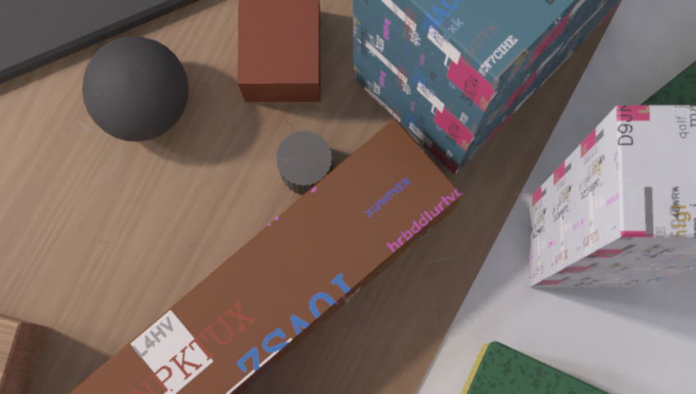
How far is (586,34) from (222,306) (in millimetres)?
183

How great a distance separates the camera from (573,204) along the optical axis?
417mm

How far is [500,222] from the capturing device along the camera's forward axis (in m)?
0.526

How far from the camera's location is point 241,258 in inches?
19.11

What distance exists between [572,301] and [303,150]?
128 millimetres

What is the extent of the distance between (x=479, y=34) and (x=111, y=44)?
0.625 feet

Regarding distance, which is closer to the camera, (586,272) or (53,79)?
(586,272)

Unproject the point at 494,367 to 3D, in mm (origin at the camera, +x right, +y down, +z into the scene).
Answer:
(56, 65, 485)

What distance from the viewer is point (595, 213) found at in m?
0.378

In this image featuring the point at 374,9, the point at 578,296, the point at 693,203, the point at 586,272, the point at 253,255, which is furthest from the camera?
the point at 578,296

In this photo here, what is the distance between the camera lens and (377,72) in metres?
0.485

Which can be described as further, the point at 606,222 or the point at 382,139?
the point at 382,139

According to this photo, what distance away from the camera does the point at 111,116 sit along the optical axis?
497 millimetres

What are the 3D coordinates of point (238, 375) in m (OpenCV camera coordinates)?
(-0.042, 0.068, 0.479)

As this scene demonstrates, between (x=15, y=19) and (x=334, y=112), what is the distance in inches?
5.49

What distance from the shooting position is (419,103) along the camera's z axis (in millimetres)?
470

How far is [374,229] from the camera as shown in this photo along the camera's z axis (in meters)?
0.487

